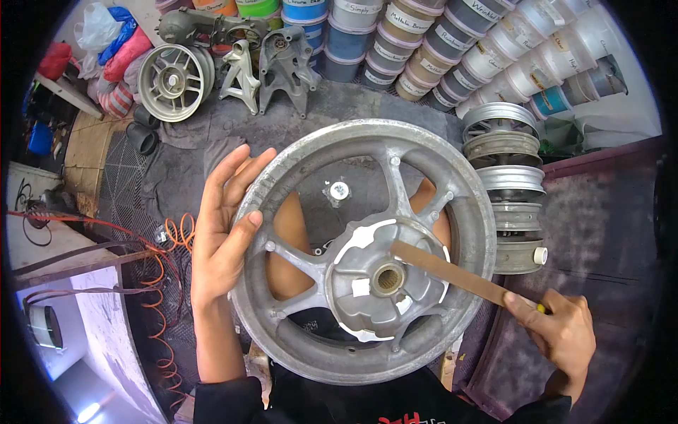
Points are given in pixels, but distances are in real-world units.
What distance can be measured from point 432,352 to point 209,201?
0.35m

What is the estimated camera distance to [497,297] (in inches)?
6.67

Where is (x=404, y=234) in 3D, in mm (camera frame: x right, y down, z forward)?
(71, 29, 230)

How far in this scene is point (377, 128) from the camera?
222mm

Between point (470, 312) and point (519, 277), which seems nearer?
point (470, 312)

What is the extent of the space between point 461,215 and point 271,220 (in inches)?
10.46

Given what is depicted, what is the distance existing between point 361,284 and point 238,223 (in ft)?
0.45

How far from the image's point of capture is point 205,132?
2.391ft

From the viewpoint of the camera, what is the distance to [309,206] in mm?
791

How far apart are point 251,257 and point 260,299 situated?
0.06 m

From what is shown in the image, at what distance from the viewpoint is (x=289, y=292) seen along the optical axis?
1.018 feet

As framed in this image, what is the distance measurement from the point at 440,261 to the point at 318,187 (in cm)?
62.5

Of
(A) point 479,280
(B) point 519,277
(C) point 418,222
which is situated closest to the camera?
(A) point 479,280

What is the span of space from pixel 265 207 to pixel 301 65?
59.1cm

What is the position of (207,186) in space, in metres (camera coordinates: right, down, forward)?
(-0.117, -0.019, 0.166)

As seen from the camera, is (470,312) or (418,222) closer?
(418,222)

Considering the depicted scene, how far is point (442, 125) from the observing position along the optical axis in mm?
860

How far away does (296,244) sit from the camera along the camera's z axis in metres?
0.35

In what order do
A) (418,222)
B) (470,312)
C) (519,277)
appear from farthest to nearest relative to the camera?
(519,277) → (470,312) → (418,222)

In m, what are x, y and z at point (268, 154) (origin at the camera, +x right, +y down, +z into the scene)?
(-0.071, -0.054, 0.201)

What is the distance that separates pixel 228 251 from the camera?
6.87 inches

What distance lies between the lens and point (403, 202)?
23.8cm
